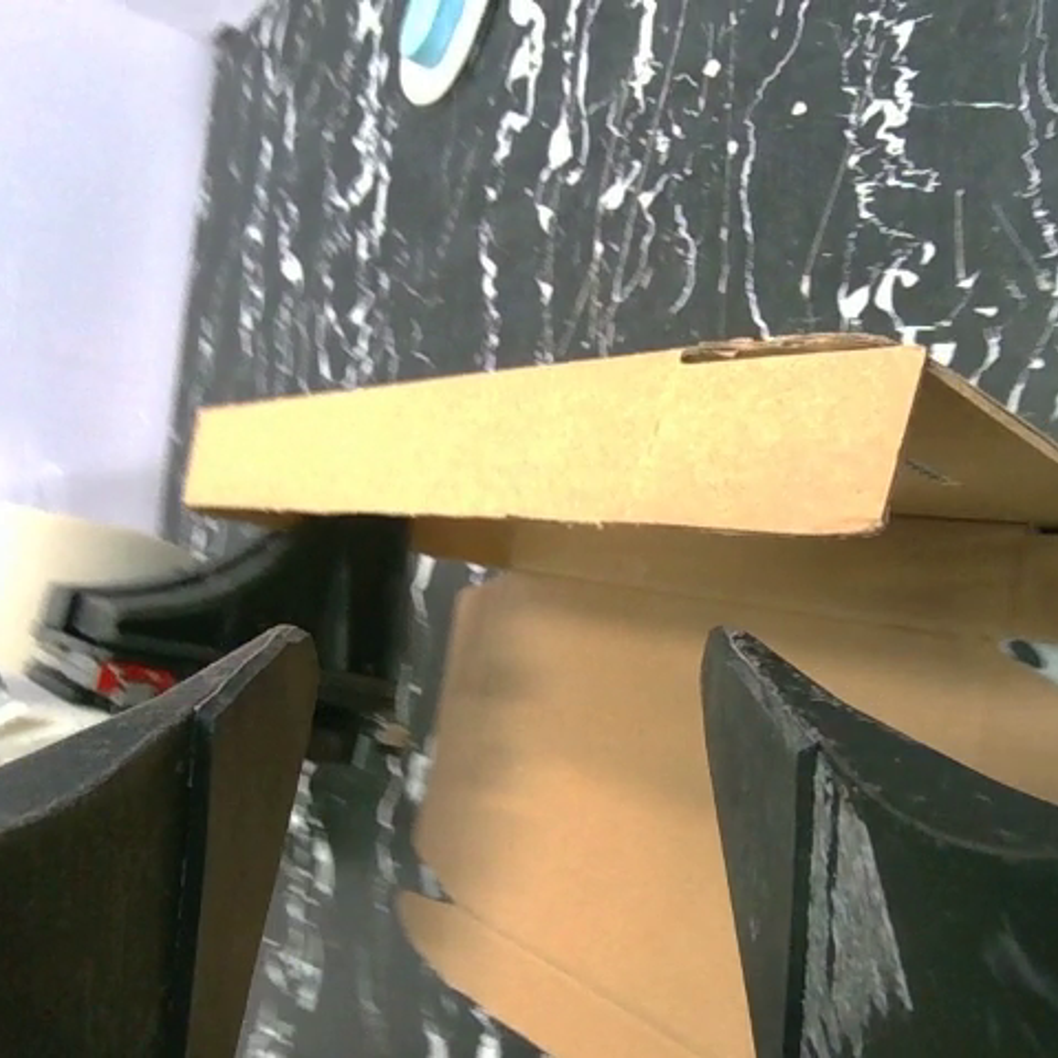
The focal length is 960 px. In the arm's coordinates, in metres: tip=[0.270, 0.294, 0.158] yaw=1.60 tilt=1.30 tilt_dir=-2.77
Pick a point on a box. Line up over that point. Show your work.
Box: pixel (787, 490)
Spot straight below the gripper: (958, 700)
Error right in the image ≈ 0.048 m, after correcting for the viewing angle (in raw pixels, the point is left of the landing spot)
Error up in the image ≈ 0.016 m
Image right, in the arm's axes = (cos(yaw), sin(yaw)) = (cos(1.60), sin(1.60)) = (-0.029, 1.000)
Image up, in the arm's axes = (-sin(yaw), cos(yaw)) = (-1.000, -0.029)
Move = error right · image right + error up · image up = 0.048 · (-0.029, 1.000) + 0.016 · (-1.000, -0.029) = (-0.017, 0.048) m
Goal = tip + move = (0.270, 0.294) + (-0.017, 0.048) = (0.253, 0.342) m
Distance to move = √((-0.017)² + 0.048²) = 0.051 m
Lined up to begin with (within 0.02 m)? 0.051 ≥ 0.02, so no
